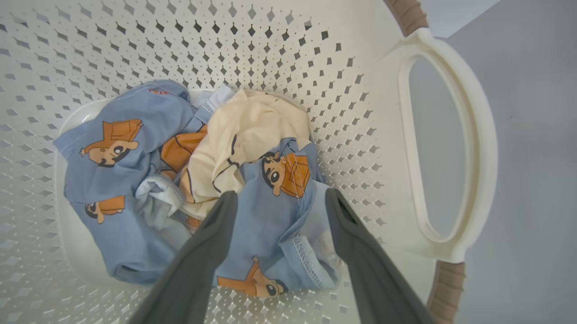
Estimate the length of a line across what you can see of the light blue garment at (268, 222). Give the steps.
True size ≈ 9.9 cm
Edge pixels: (260, 159), (279, 294)
Apparent size = sqrt((279 - 260)^2 + (294 - 159)^2) = 136 px
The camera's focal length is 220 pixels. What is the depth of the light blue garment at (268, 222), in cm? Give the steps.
Depth = focal length * true size / apparent size = 220 * 9.9 / 136 = 16.0 cm
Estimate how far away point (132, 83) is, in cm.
19.2
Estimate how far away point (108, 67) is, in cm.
16.8
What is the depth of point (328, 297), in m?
0.152
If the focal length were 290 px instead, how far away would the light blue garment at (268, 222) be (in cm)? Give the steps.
Depth = focal length * true size / apparent size = 290 * 9.9 / 136 = 21.1 cm
